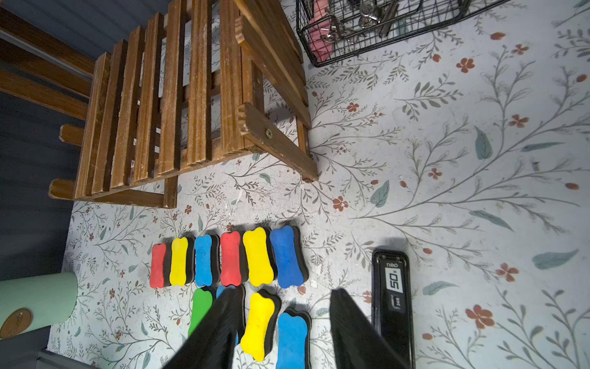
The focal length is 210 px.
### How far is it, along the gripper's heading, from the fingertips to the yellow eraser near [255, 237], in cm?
17.0 cm

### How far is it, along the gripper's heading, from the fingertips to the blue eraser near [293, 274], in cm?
12.3 cm

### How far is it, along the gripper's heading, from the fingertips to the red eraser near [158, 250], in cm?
22.1 cm

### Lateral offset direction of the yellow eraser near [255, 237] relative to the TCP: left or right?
left

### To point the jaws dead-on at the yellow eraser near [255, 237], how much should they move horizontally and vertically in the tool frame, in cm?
4.6 cm left, 11.4 cm down

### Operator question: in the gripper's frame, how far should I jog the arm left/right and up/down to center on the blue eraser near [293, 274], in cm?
0.9 cm right, 12.9 cm down

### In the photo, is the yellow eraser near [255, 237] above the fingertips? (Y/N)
Y

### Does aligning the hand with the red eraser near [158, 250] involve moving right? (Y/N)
N

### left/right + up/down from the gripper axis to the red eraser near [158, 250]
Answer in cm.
23.4 cm left, 18.7 cm down

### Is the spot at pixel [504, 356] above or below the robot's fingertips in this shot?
below

